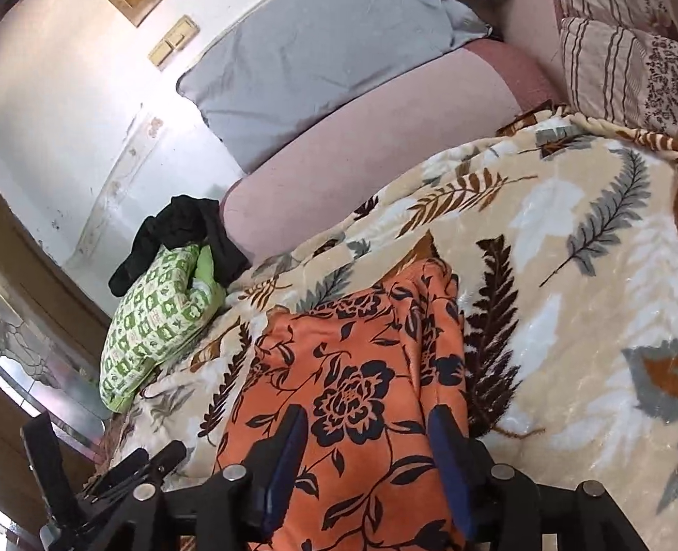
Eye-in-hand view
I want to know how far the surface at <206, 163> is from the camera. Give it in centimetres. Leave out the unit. 86.1
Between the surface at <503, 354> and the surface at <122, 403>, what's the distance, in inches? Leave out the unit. 35.5
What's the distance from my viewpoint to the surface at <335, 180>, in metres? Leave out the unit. 0.564
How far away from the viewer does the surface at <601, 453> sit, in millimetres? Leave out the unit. 108
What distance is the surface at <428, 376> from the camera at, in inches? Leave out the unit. 7.5
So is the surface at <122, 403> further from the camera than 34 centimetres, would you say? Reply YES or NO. YES
